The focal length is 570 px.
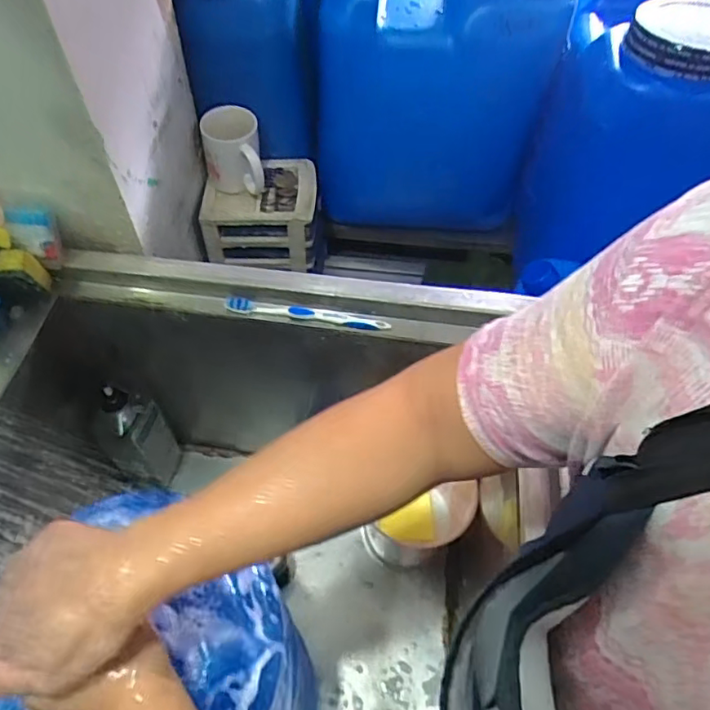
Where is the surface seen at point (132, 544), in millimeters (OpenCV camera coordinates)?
(-134, 114, 343)

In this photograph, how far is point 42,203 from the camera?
0.600 meters

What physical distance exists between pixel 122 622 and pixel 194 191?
59.2 cm

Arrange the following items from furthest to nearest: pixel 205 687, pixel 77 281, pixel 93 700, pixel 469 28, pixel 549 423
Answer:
pixel 469 28 > pixel 77 281 > pixel 205 687 > pixel 93 700 > pixel 549 423

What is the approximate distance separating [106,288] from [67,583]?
0.388 m

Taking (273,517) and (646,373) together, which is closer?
(646,373)

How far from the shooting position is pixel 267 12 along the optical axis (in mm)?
734

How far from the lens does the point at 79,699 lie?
0.346 m

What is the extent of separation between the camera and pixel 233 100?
2.548 feet

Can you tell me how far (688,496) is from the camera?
0.791ft

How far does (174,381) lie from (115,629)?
1.663ft

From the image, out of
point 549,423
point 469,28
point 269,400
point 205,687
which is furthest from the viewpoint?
point 269,400

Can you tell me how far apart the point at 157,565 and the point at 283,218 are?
0.563m

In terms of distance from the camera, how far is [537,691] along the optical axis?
266 mm

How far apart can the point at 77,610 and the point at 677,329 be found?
0.338 meters

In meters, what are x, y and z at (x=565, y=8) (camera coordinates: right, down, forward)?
(0.269, -0.445, 0.729)

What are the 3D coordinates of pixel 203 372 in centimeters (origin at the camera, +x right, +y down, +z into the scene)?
(-21.8, 2.4, 80.8)

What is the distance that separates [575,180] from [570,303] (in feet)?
2.248

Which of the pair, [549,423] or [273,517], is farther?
[273,517]

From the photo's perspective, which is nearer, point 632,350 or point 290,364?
point 632,350

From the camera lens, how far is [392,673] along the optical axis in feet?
2.573

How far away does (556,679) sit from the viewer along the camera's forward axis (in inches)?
11.69

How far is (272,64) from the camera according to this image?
77.4cm
